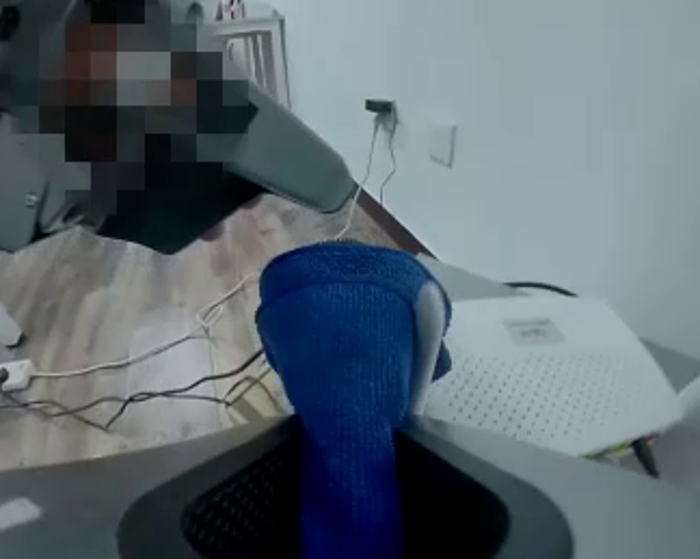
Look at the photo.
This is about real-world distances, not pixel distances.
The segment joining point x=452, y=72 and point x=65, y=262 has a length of 148.3 centimetres.
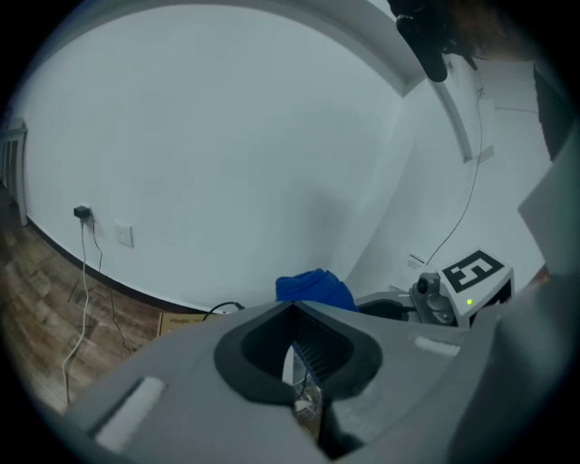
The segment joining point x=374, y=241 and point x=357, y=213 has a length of 12.6 centimetres.
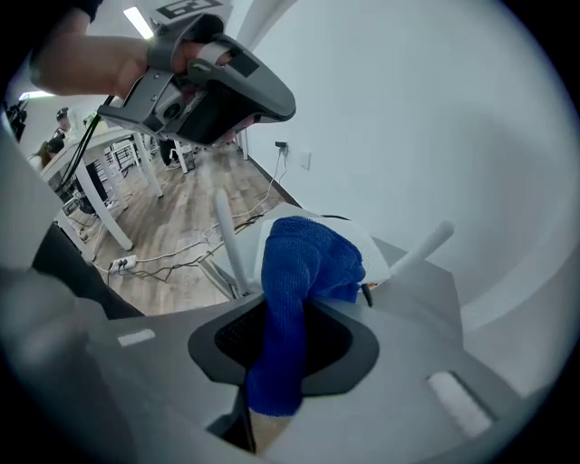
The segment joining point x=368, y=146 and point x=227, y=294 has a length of 53.0 centimetres.
